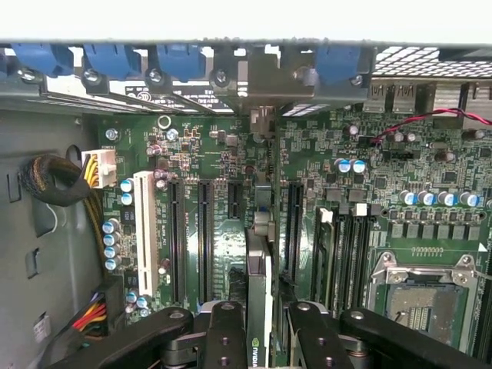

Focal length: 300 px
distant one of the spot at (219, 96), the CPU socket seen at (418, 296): The CPU socket seen at (418, 296).
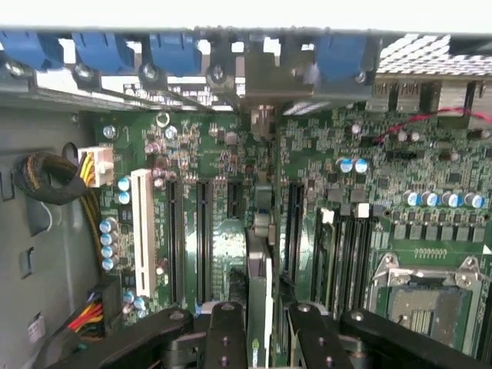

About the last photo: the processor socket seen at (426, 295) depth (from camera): 21.1 cm.
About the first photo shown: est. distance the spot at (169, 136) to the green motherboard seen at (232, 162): 4.5 cm.
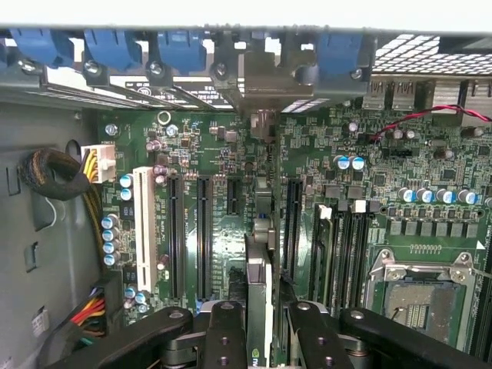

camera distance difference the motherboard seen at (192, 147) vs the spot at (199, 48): 12.6 cm.
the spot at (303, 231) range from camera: 21.3 cm.
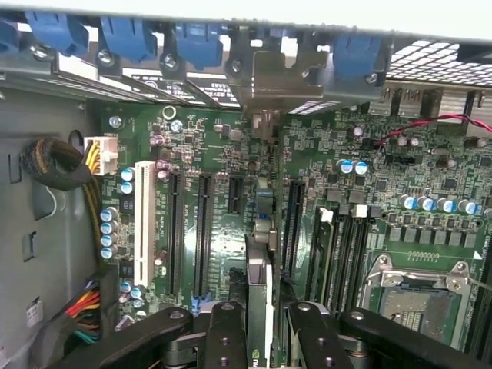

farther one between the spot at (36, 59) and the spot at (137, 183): The spot at (137, 183).
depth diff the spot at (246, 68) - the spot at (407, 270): -12.3 cm.
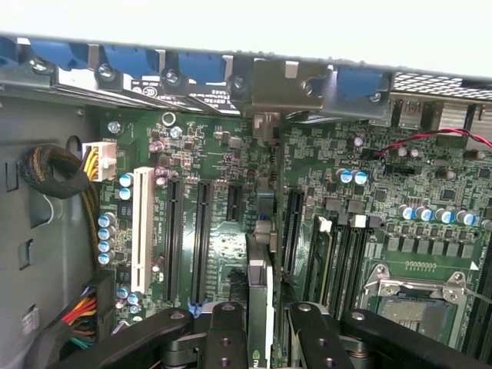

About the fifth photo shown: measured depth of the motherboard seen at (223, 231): 21.3 cm.
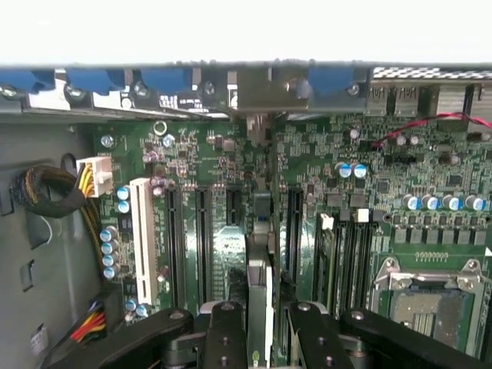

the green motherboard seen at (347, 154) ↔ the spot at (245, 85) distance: 12.8 cm.
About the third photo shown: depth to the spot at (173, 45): 7.9 cm.
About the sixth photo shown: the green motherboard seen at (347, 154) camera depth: 19.7 cm.
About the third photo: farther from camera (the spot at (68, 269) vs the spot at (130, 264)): The spot at (130, 264).
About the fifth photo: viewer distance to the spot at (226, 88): 9.7 cm.
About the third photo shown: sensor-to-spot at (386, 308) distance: 22.0 cm.
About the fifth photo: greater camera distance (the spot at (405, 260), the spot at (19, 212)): The spot at (405, 260).
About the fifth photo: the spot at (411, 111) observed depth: 18.1 cm.
